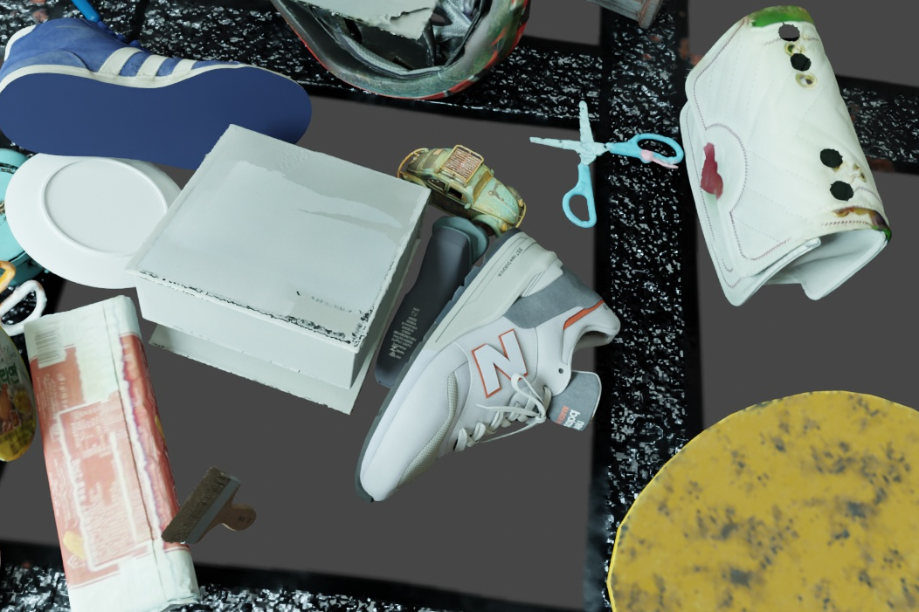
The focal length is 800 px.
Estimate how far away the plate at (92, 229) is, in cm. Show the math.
Opposite edges: (5, 193), (179, 193)
Real size parallel to the image plane ≈ 13.2 cm
Apparent size = 179 − 5 = 174 px
Distance = focal length × real size ÷ apparent size = 800 × 13.2 ÷ 174 = 60.7 cm
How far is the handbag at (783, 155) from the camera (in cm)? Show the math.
Opposite edges: (728, 28), (827, 295)
Real size parallel to the image plane ≈ 22.4 cm
Apparent size = √((827 − 728)² + (295 − 28)²) = 285 px
Distance = focal length × real size ÷ apparent size = 800 × 22.4 ÷ 285 = 62.9 cm
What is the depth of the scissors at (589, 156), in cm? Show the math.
Opposite edges: (565, 217), (674, 139)
Real size parallel to the image plane ≈ 11.5 cm
Apparent size = √((674 − 565)² + (217 − 139)²) = 134 px
Distance = focal length × real size ÷ apparent size = 800 × 11.5 ÷ 134 = 68.7 cm
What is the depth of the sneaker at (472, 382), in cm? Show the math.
Opposite edges: (546, 249), (371, 501)
Real size parallel to the image plane ≈ 21.6 cm
Apparent size = √((546 − 371)² + (501 − 249)²) = 307 px
Distance = focal length × real size ÷ apparent size = 800 × 21.6 ÷ 307 = 56.3 cm
